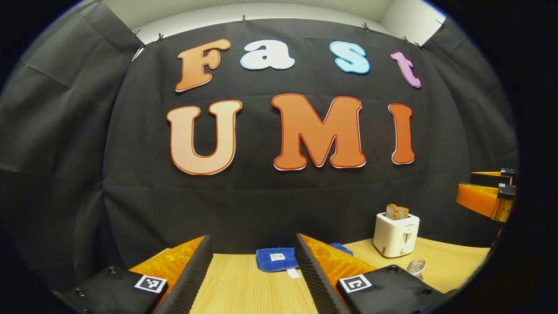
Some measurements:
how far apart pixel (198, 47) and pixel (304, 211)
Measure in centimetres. Around 101.5 cm.
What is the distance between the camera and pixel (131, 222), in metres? I'd estimate 0.517 m.
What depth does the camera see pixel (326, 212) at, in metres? Somewhere near 0.640 m.
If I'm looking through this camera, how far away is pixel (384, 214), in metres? Maybe 0.599 m.
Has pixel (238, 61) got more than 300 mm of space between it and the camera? yes
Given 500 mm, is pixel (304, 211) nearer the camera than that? no
